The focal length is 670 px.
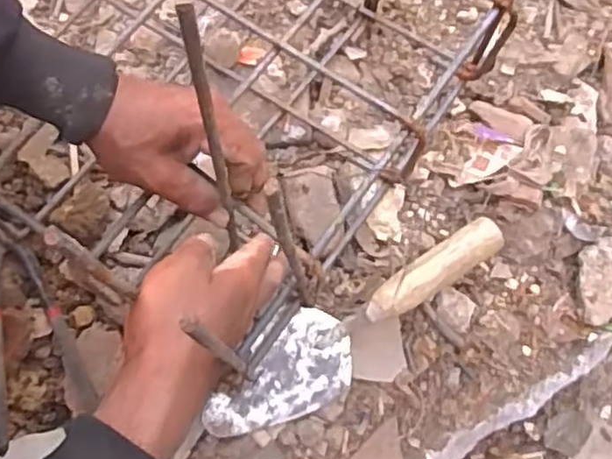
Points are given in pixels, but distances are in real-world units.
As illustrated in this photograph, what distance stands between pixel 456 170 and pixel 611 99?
0.195 m

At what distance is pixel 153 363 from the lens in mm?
340

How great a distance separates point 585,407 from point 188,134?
1.855 ft

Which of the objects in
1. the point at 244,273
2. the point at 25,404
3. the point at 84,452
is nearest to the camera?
the point at 84,452

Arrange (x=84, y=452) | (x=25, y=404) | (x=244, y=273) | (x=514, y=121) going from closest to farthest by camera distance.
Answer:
(x=84, y=452) → (x=244, y=273) → (x=25, y=404) → (x=514, y=121)

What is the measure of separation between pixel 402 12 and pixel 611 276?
1.085ft

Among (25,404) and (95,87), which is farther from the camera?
(25,404)

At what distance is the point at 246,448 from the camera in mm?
593

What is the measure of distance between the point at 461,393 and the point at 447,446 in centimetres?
5.5

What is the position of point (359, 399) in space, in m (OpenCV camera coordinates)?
(0.047, 0.154, 0.630)

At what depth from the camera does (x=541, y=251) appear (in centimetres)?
67.7

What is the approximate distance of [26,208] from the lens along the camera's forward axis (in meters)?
0.612

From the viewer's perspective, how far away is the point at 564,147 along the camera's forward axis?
69.4 centimetres

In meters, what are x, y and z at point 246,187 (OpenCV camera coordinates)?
(-0.042, -0.029, 0.460)

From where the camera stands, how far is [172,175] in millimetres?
427

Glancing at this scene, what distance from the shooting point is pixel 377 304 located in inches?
23.19

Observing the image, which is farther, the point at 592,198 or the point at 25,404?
the point at 592,198

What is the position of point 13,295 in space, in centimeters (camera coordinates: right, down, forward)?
(-25.8, 5.8, 57.7)

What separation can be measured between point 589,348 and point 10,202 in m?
0.577

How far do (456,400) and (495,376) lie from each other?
1.73 inches

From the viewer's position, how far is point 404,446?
2.106 ft

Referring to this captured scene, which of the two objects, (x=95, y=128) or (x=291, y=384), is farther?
(x=291, y=384)

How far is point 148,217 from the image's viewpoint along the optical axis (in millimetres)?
631
